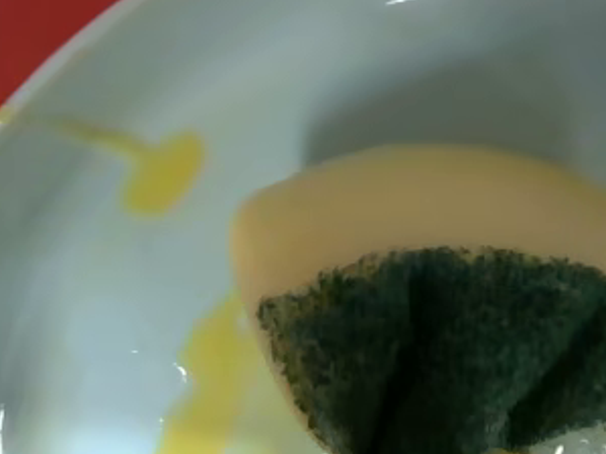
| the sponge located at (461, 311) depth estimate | 81 mm |
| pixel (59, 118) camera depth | 92 mm |
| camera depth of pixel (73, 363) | 104 mm |
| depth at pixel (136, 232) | 98 mm |
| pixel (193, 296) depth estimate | 101 mm |
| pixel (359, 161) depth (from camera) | 93 mm |
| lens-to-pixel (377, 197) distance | 90 mm |
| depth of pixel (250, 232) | 95 mm |
